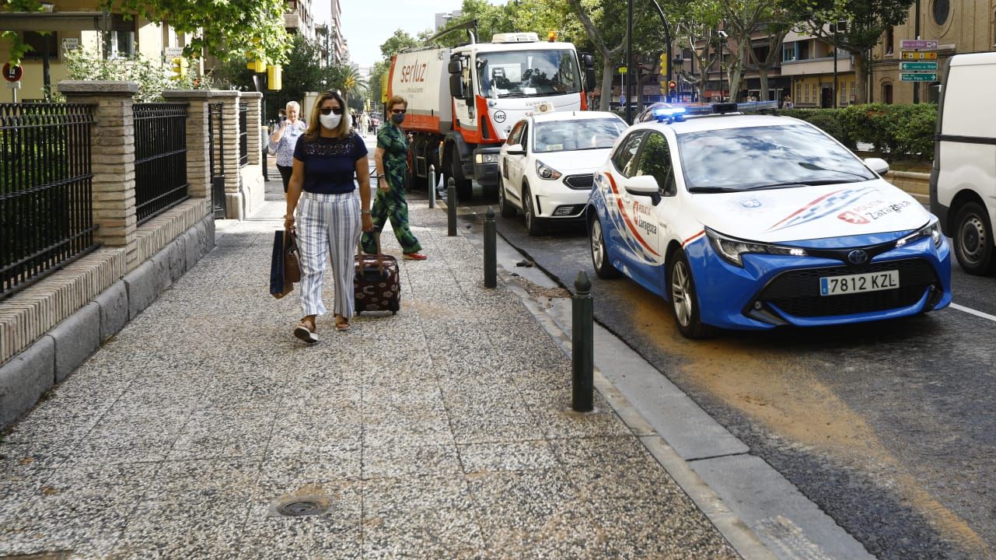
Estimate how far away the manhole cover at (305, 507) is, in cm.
418.8
